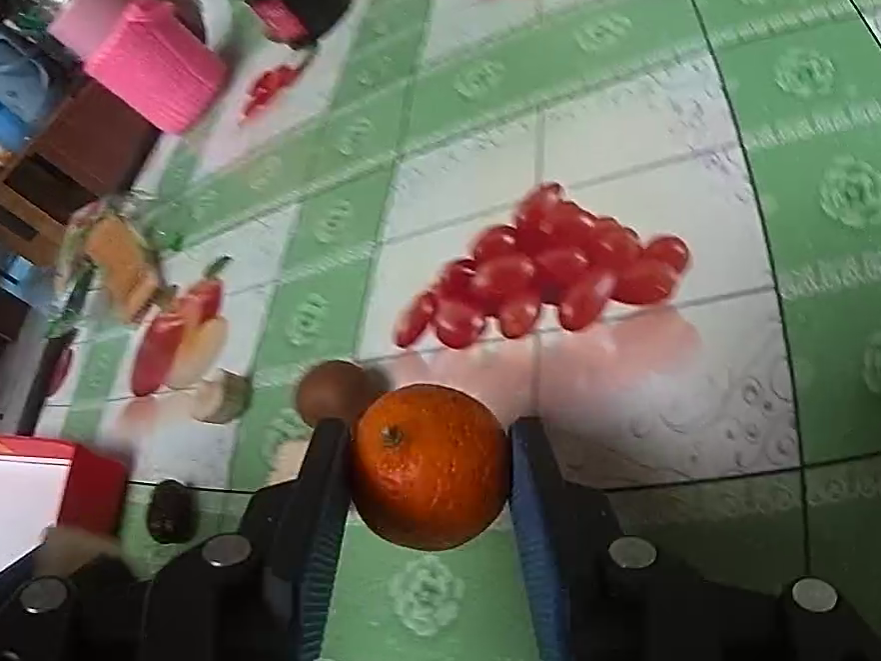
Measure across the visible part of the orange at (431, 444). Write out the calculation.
Actual span ≈ 3.2 cm
Edges: (431, 384), (431, 550)
Apparent span = 550 − 384 = 166 px
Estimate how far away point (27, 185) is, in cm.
179.7
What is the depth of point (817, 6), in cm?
16.6
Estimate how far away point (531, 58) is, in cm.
24.1
